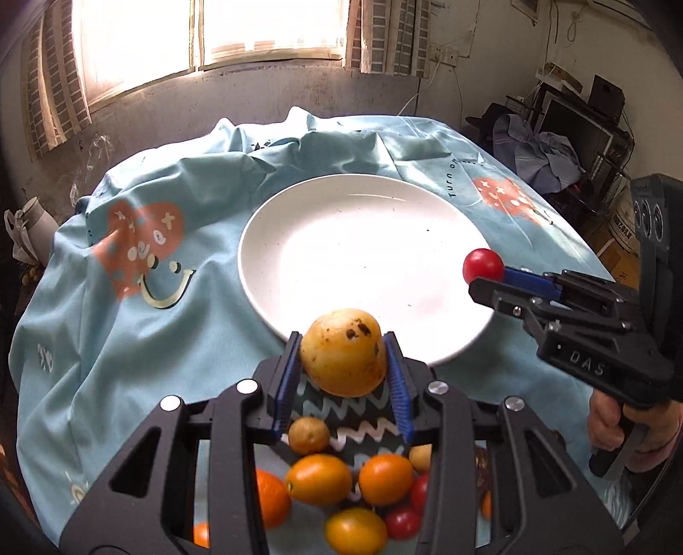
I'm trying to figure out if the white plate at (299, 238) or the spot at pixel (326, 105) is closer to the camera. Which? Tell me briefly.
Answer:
The white plate at (299, 238) is nearer the lens.
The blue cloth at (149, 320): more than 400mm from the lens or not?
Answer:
no
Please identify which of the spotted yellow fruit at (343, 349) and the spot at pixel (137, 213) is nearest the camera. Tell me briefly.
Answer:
The closer one is the spotted yellow fruit at (343, 349).
